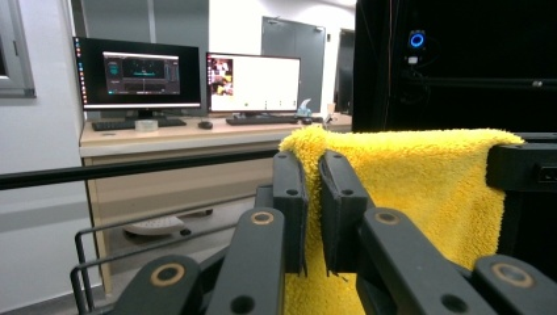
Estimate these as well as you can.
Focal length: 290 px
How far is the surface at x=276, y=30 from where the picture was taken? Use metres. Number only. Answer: 4.8
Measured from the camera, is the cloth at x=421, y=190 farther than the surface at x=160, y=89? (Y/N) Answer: N
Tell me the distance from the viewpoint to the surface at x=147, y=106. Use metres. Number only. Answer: 1.6
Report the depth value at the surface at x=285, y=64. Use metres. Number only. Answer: 1.8
